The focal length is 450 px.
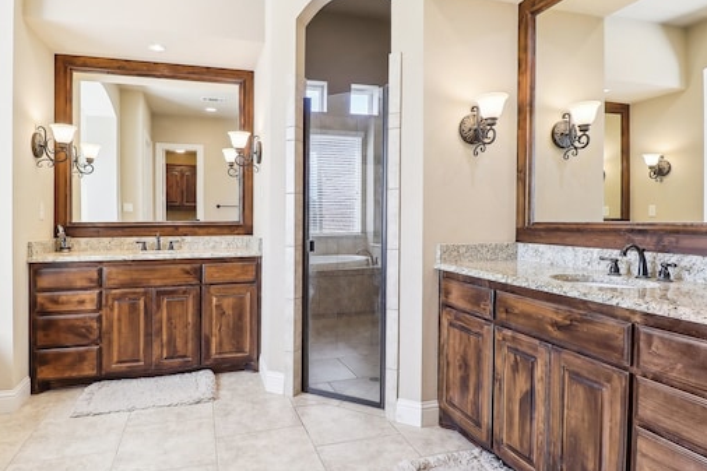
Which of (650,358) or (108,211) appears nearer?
(650,358)

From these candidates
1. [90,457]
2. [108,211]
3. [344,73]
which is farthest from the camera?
[344,73]

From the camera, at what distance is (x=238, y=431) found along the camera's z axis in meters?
2.49

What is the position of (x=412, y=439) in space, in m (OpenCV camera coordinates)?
(0.32, 1.11, 2.43)

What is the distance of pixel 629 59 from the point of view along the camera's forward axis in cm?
229

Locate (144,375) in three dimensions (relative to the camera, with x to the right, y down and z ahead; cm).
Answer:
(-154, 103, 321)

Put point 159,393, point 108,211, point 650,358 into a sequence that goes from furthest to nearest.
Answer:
point 108,211 → point 159,393 → point 650,358

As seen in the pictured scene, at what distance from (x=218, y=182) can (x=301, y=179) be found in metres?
1.15

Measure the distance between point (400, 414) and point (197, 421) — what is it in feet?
3.94

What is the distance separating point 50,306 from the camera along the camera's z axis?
295 centimetres

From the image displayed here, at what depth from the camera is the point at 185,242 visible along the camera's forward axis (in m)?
3.70

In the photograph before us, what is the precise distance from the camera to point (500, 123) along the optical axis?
8.97 ft

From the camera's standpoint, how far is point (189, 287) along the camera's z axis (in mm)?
3274

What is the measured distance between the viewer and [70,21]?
2918mm

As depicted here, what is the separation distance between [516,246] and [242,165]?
2.28 m

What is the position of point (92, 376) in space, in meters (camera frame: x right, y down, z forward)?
(-1.84, 1.00, 3.07)

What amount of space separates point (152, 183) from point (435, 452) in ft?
9.61

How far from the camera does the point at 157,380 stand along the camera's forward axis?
3170mm

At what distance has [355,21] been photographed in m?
4.24

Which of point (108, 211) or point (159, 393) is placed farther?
point (108, 211)

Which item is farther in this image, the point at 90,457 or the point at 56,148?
the point at 56,148

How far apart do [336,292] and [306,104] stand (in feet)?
4.20

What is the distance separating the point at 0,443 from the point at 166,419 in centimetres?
83
